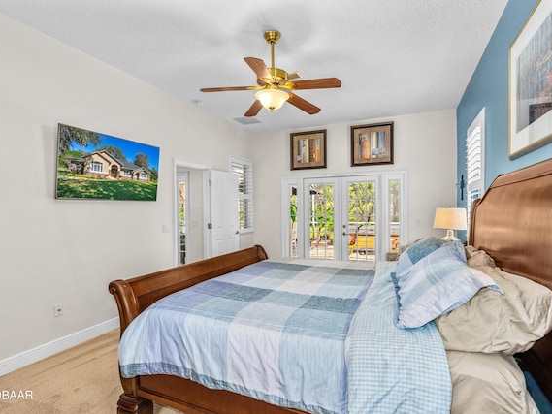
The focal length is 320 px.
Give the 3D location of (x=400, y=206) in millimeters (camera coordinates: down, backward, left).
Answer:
(-16, -5250, -1986)

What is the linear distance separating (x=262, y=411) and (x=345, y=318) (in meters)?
0.61

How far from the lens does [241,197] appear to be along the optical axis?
5.87 m

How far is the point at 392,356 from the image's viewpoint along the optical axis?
1.30 m

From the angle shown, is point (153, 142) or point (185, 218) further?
point (185, 218)

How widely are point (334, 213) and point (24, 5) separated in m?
4.72

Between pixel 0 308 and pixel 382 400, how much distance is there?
2.84 meters

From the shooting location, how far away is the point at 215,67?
3.39 meters

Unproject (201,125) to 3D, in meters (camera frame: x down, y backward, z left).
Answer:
(-1.22, -4.78, 1.12)

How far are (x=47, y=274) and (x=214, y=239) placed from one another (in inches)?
95.8

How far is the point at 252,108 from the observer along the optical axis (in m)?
3.17

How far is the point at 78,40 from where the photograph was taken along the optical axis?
9.35ft

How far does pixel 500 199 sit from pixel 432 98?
2.97 meters

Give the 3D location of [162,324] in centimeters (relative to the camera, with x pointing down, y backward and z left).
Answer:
(64, -175, 62)

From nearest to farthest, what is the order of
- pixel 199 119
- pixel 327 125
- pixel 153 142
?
1. pixel 153 142
2. pixel 199 119
3. pixel 327 125

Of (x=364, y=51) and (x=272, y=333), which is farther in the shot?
(x=364, y=51)

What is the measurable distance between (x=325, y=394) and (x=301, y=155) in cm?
478

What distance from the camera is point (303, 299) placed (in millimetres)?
2007

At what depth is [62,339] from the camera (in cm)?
288

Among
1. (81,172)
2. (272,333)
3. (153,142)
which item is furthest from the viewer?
(153,142)

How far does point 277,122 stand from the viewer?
547 cm

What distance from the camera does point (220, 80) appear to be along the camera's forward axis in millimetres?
3716

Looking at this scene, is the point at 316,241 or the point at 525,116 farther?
the point at 316,241
